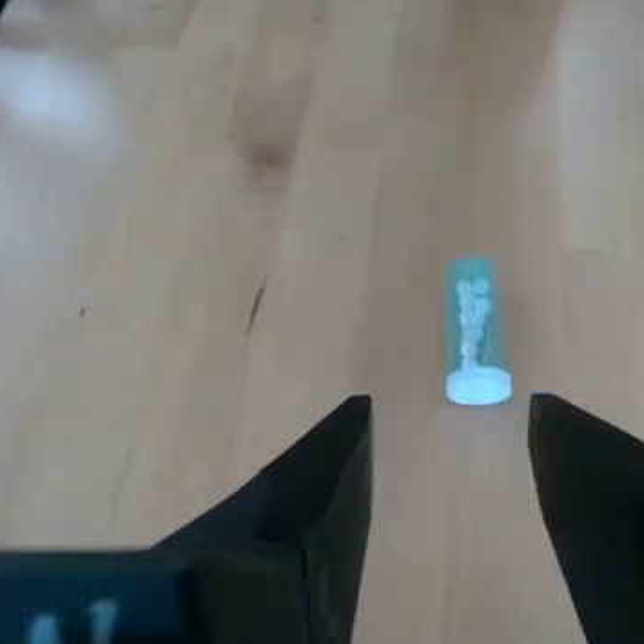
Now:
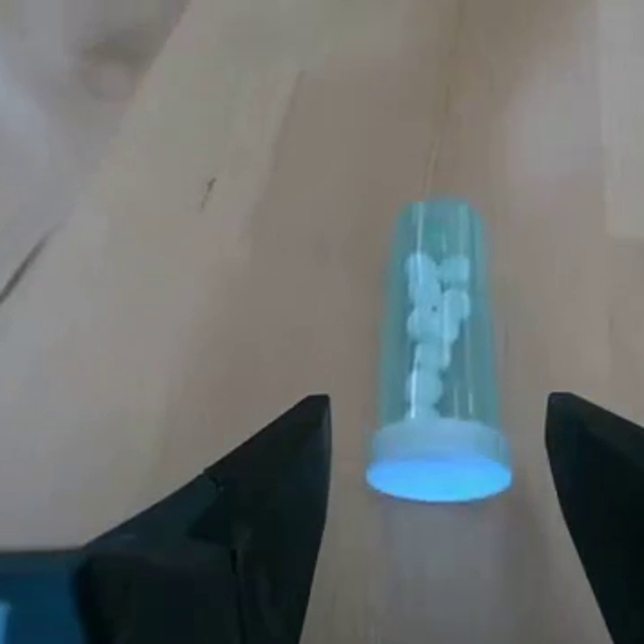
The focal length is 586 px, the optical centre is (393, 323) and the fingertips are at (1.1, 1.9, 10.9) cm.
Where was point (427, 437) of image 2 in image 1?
[474, 377]
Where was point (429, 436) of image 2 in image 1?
[473, 374]
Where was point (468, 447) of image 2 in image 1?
[492, 380]
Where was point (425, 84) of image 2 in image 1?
[456, 157]
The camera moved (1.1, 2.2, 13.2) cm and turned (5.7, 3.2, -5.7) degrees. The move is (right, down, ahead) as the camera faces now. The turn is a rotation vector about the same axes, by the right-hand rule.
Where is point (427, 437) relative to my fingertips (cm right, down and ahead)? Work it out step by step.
Same point in image 1: (474, 377)
Lens distortion: too large to triangulate
Estimated depth ≈ 9.8 cm
Right of the camera = (x − centre x) × depth / focal length = (427 − 393) × 9.8 / 586 = 0.6 cm
Down from the camera = (y − centre y) × depth / focal length = (437 − 323) × 9.8 / 586 = 1.9 cm
Offset = (right, down, depth) − fingertips = (0.6, 1.9, 9.8) − (1.1, 1.9, 10.9) = (-0.5, 0.0, -1.1) cm
Between the fingers? yes
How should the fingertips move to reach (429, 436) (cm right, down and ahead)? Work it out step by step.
Same point in image 1: (473, 374)
Lens distortion: small, but the point shifts too little to triangulate reliably
Estimated depth ≈ 9.8 cm
Right of the camera = (x − centre x) × depth / focal length = (429 − 393) × 9.8 / 586 = 0.6 cm
Down from the camera = (y − centre y) × depth / focal length = (436 − 323) × 9.8 / 586 = 1.9 cm
Offset = (right, down, depth) − fingertips = (0.6, 1.9, 9.8) − (1.1, 1.9, 10.9) = (-0.5, 0.0, -1.1) cm
Between the fingers? yes
